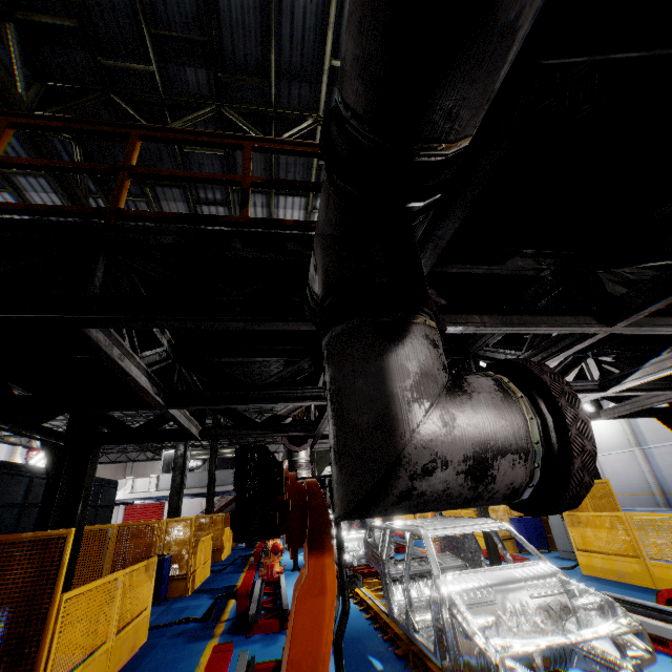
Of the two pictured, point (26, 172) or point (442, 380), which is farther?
point (26, 172)

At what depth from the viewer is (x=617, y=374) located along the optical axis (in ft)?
15.5

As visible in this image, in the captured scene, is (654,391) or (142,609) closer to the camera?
(654,391)

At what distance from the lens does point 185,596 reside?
10656 millimetres

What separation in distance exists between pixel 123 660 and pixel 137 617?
0.72 m

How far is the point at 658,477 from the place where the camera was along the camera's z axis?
23.6m

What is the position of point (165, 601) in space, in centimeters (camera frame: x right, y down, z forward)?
(-526, 817, 1035)

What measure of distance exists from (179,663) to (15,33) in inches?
413

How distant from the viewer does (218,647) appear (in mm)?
4664

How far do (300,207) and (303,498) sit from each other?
26.7 feet

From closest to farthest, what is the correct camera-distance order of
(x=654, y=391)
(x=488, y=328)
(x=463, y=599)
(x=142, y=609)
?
(x=488, y=328) < (x=463, y=599) < (x=654, y=391) < (x=142, y=609)

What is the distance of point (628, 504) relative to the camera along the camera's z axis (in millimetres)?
25594

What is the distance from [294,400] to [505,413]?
3.18 m

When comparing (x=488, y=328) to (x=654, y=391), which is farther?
(x=654, y=391)

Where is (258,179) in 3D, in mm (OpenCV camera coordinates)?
(-702, -1428, 3057)

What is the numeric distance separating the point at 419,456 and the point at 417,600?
6.52m

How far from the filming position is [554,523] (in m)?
11.6

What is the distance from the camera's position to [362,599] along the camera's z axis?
26.6ft

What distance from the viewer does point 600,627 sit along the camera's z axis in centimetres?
332

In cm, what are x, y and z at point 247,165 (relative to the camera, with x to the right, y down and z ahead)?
(-82, -158, 311)

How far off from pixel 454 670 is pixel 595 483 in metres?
9.95

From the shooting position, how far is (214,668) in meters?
4.06

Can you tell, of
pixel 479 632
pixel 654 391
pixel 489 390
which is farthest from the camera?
pixel 654 391
